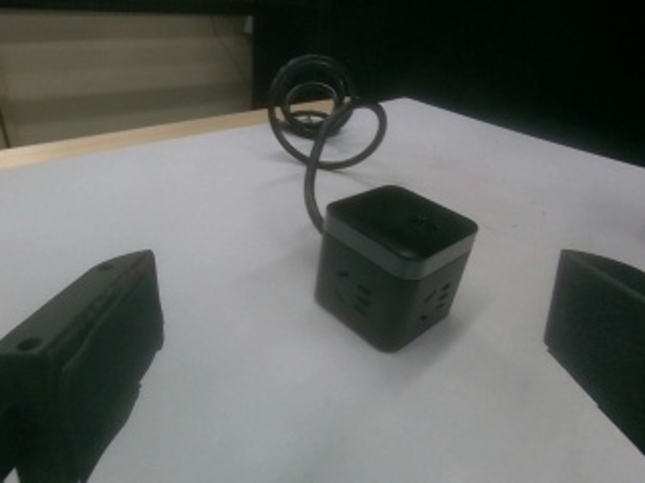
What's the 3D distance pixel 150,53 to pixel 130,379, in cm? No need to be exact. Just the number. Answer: 164
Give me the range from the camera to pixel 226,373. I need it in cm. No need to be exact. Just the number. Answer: 19
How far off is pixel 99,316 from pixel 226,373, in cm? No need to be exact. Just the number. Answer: 13
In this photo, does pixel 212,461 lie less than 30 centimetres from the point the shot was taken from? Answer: Yes
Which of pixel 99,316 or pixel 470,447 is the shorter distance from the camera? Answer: pixel 99,316
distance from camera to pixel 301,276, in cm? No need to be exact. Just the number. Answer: 26
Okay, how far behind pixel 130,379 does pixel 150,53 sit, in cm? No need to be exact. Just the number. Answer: 139
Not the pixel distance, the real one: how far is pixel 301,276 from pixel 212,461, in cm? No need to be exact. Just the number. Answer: 12
